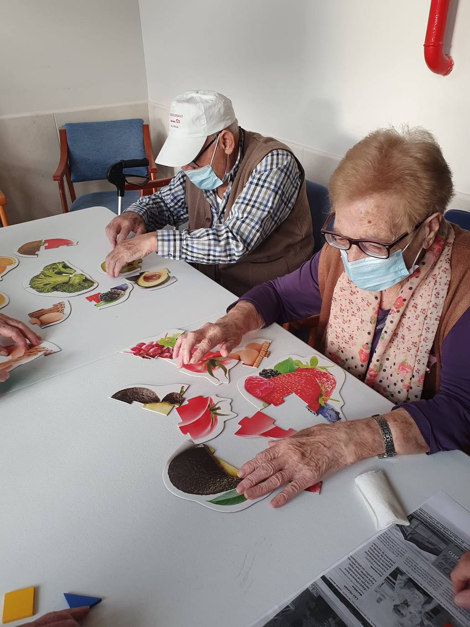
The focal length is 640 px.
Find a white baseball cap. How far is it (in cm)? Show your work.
Pixel: (193, 125)
Opposite edges: (160, 164), (220, 93)
Apparent size = √((220 − 160)² + (164 − 93)²) = 93 px
True size ≈ 22.9 cm
Depth = focal length × true size / apparent size = 640 × 22.9 / 93 = 157.6 cm
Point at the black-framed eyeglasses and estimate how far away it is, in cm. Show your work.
Pixel: (361, 244)
Opposite edges: (321, 234), (395, 245)
Apparent size = √((395 − 321)² + (245 − 234)²) = 75 px
True size ≈ 13.1 cm
Depth = focal length × true size / apparent size = 640 × 13.1 / 75 = 111.8 cm
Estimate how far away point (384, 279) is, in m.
1.143
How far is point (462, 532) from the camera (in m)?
0.913
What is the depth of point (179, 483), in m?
0.972
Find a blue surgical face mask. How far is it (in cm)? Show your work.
Pixel: (378, 270)
Opposite edges: (346, 274), (417, 266)
Apparent size = √((417 − 346)² + (274 − 266)²) = 71 px
True size ≈ 12.8 cm
Depth = focal length × true size / apparent size = 640 × 12.8 / 71 = 115.4 cm
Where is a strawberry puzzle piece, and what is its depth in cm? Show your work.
Pixel: (298, 385)
Opposite edges: (244, 380), (338, 389)
Apparent size = √((338 − 244)² + (389 − 380)²) = 94 px
True size ≈ 17.2 cm
Depth = focal length × true size / apparent size = 640 × 17.2 / 94 = 117.1 cm
